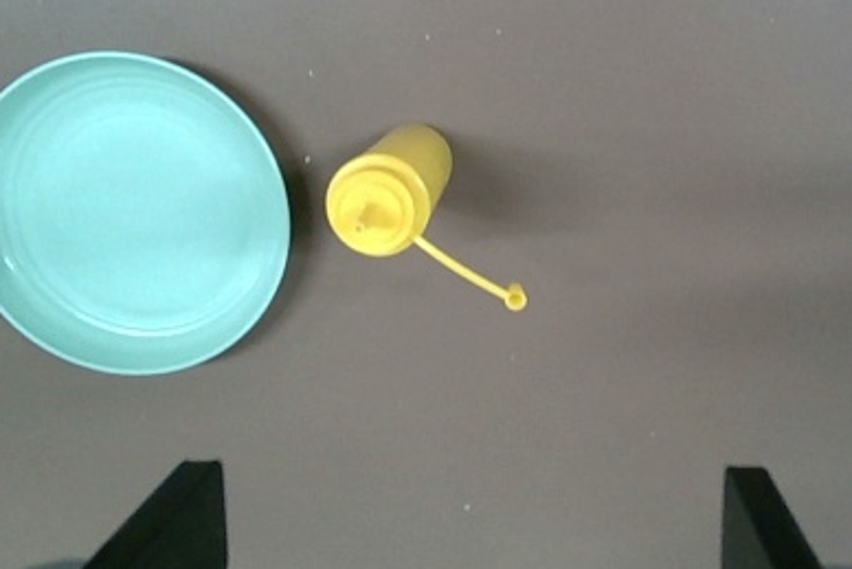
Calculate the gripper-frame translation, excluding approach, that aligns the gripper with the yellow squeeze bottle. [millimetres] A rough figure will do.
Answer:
56 millimetres left, 26 millimetres up
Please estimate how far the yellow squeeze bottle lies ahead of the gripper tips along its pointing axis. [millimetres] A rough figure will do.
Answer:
222 millimetres
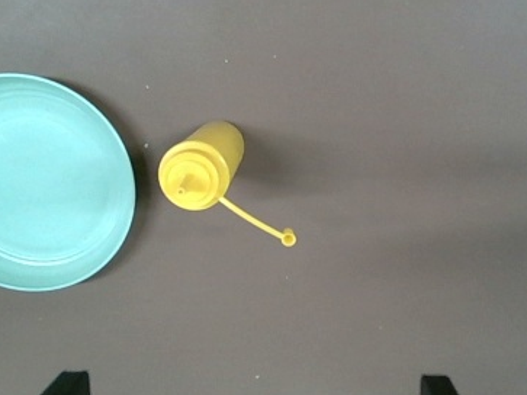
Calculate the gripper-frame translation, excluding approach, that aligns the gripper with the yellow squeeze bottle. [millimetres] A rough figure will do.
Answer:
52 millimetres left, 44 millimetres up
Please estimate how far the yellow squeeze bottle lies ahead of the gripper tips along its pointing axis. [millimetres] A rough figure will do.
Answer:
211 millimetres
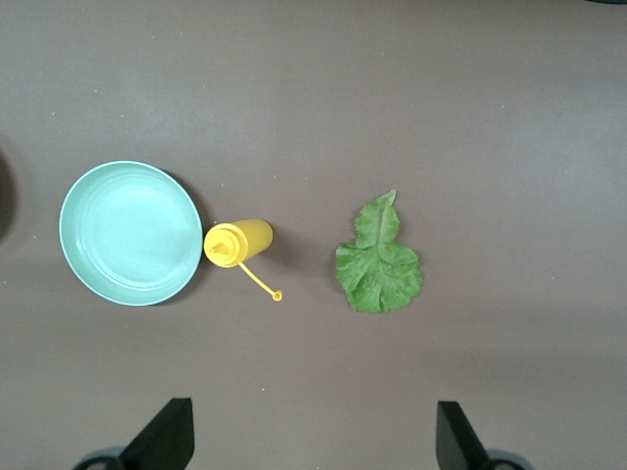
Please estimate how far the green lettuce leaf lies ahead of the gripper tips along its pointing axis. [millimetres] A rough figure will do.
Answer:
414 millimetres
